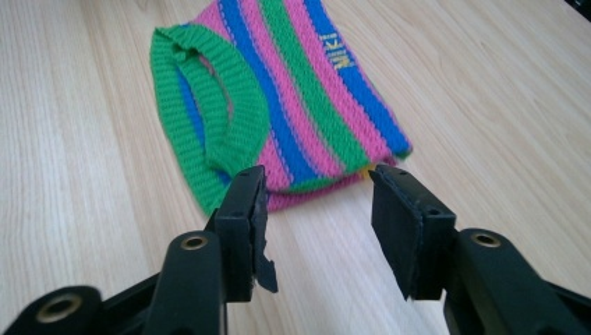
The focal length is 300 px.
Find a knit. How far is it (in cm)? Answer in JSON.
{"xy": [269, 101], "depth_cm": 19.3}
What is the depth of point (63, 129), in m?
0.180
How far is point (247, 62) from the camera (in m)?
0.205
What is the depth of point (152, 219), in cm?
16.4
